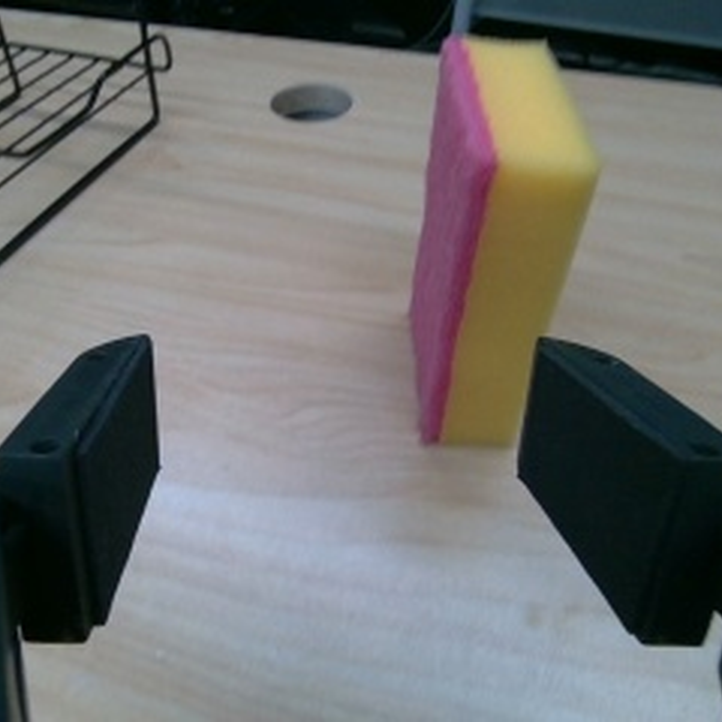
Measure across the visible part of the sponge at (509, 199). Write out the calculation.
True span ≈ 12.2 cm
Opposite edges: (480, 444), (528, 44)
Span in pixels = √((528 - 480)² + (444 - 44)²) = 403 px
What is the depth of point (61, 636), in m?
0.071
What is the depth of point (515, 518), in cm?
20.6
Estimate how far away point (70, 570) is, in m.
0.068
